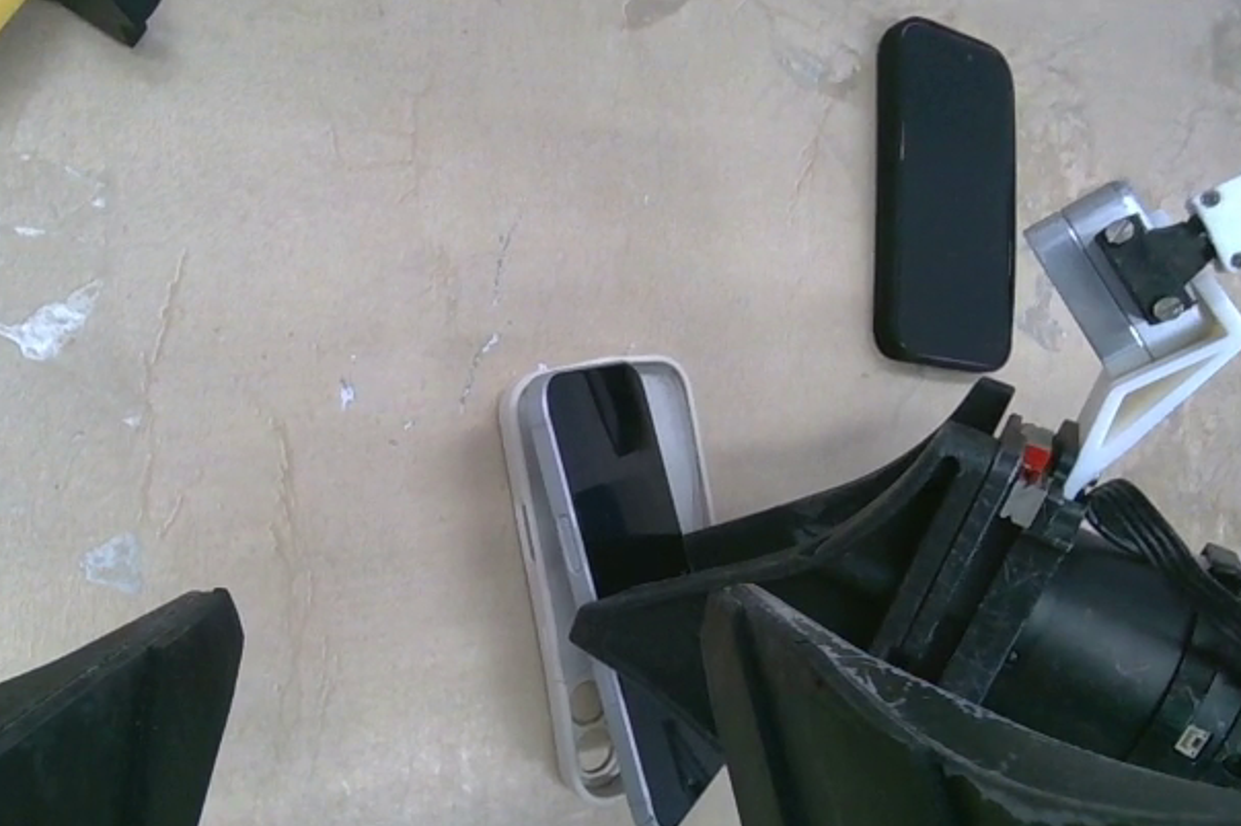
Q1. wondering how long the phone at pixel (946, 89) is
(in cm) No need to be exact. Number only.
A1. 15

